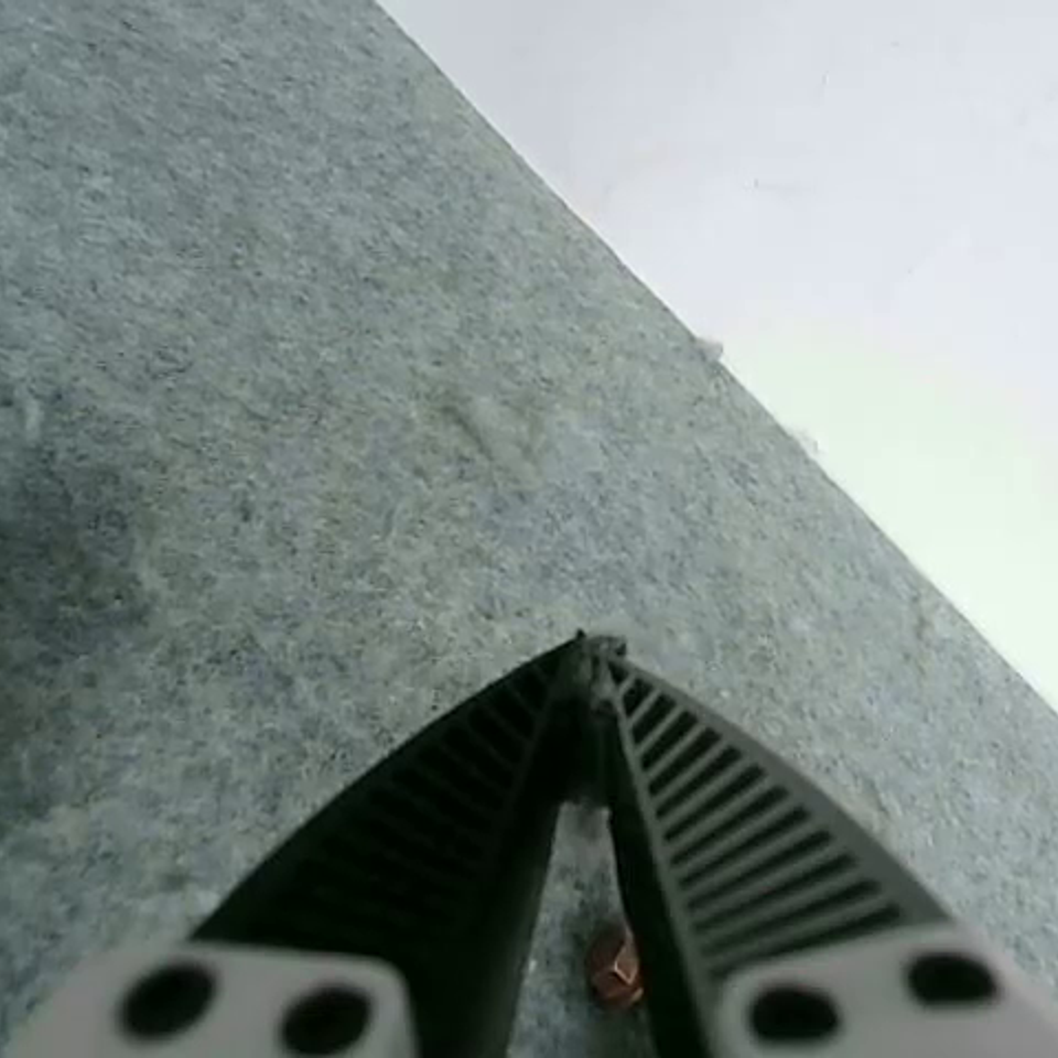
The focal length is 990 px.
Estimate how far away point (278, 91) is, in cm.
34.3
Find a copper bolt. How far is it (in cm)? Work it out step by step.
Location: (613, 970)
Edge pixels: (606, 927), (619, 1008)
Size in pixels = √((619 − 606)² + (1008 − 927)²) = 82 px
True size ≈ 1.9 cm
Distance from the camera = focal length × true size ÷ size in pixels = 990 × 1.9 ÷ 82 = 22.9 cm
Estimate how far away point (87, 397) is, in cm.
22.6
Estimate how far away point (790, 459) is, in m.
0.449
